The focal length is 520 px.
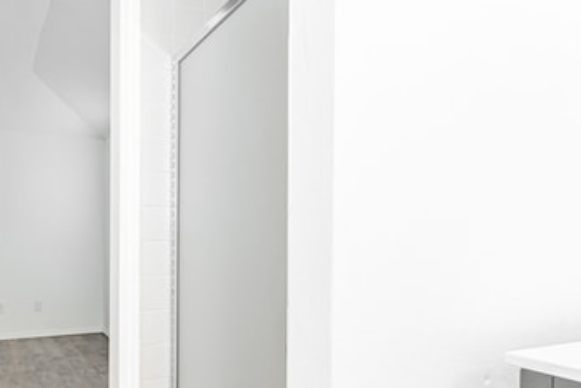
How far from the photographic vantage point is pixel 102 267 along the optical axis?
5543 millimetres

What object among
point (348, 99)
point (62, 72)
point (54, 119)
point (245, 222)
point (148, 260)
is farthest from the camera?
point (54, 119)

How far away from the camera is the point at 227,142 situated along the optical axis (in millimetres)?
1414

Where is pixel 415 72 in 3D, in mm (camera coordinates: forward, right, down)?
(912, 193, -192)

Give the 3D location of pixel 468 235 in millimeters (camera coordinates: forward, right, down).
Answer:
(962, 298, 75)

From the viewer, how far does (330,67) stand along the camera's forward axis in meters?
0.83

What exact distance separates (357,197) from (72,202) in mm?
5233

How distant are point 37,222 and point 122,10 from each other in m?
4.21

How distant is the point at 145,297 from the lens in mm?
1661

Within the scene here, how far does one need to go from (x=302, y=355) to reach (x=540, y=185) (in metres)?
0.55

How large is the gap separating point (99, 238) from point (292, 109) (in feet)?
16.9

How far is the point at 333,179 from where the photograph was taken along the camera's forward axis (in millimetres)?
813

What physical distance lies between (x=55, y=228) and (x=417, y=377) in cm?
520

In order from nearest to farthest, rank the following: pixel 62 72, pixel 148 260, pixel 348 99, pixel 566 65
pixel 348 99 → pixel 566 65 → pixel 148 260 → pixel 62 72

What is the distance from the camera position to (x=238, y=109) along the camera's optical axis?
1.36 metres

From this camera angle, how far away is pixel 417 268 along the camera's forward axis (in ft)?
2.94

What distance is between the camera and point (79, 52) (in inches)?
155

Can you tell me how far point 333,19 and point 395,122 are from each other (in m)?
0.19

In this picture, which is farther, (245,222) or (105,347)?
(105,347)

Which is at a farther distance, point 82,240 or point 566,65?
point 82,240

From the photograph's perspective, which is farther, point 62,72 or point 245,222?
point 62,72

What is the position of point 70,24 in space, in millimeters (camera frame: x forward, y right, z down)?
(3571, -1541, -1188)

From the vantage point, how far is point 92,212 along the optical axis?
5.55 meters
